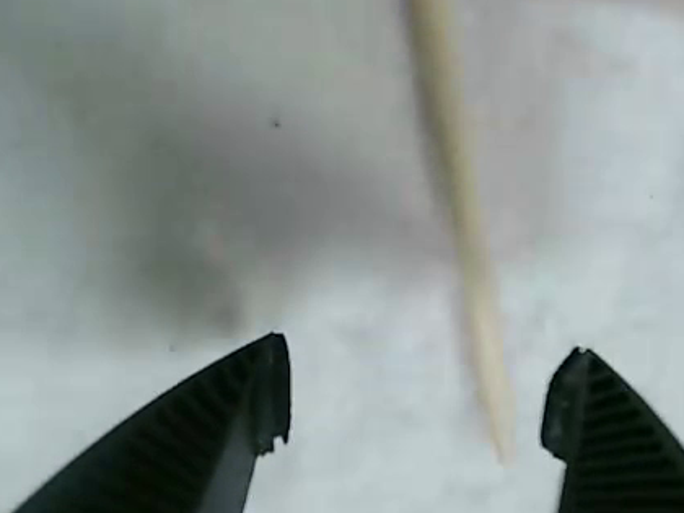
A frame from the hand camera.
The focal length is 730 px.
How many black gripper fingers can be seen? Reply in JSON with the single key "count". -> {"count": 2}
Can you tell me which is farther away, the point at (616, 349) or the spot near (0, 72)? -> the point at (616, 349)
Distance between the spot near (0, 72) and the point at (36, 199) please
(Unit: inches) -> around 0.8 in
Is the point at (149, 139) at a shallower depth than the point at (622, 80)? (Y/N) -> Y
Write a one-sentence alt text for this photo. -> A thin, tan, pointed stick lies on a pale surface near the open black fingers of a gripper.
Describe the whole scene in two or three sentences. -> A blurry close-up looks onto a whitish surface with soft grey shadows and a few tiny dark specks. A slender tan stick enters from the top and tapers to a point lower down. Dark, ridged gripper fingers reach in from the bottom corners, with the stick's tip between them.
